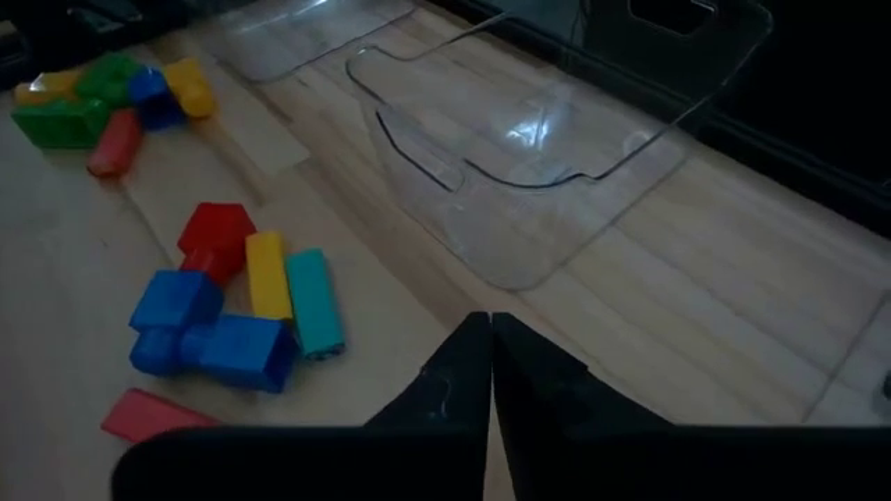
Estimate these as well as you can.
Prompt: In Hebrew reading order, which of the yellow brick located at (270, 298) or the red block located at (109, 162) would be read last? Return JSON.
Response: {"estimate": "the red block"}

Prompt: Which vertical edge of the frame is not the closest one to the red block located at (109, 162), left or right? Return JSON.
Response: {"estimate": "right"}

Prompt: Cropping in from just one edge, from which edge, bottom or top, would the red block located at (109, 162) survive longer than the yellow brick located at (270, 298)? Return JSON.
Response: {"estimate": "bottom"}

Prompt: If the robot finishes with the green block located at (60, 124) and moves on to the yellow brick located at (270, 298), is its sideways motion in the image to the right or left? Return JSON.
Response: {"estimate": "right"}

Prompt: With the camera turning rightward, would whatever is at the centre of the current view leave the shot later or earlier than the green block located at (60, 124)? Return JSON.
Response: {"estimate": "later"}

